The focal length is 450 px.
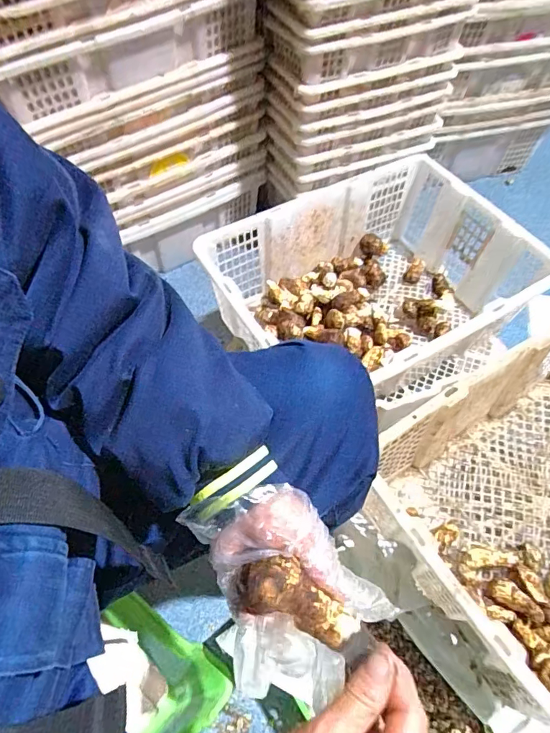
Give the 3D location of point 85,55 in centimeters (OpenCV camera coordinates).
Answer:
(-29.8, -48.1, 74.7)

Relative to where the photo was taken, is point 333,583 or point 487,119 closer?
point 333,583

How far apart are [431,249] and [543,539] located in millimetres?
545

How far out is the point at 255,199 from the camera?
3.697 ft

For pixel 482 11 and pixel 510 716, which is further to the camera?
pixel 482 11

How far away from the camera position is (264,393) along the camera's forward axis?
35.7 cm

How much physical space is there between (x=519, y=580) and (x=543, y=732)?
0.173 m

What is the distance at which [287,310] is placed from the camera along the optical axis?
0.772 m

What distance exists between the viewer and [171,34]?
2.682 feet

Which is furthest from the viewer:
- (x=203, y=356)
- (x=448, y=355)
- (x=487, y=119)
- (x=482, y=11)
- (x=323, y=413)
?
(x=487, y=119)

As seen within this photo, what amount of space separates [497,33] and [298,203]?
63.1 centimetres

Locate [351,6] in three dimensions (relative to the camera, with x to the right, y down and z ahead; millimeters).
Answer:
(126, -586, 802)

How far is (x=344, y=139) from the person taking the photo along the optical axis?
96.4cm

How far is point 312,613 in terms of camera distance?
0.298 metres

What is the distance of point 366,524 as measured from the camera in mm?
708

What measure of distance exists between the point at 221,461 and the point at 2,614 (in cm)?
14.4

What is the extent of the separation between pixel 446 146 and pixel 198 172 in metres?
0.648

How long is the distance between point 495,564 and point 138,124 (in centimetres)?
91.3

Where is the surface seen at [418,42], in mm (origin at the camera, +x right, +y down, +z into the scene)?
(258, -578, 877)

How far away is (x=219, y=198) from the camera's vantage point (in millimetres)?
1064

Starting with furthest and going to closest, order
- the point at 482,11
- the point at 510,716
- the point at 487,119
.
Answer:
the point at 487,119
the point at 482,11
the point at 510,716

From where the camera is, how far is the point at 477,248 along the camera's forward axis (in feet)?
2.683

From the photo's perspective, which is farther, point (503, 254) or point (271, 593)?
point (503, 254)
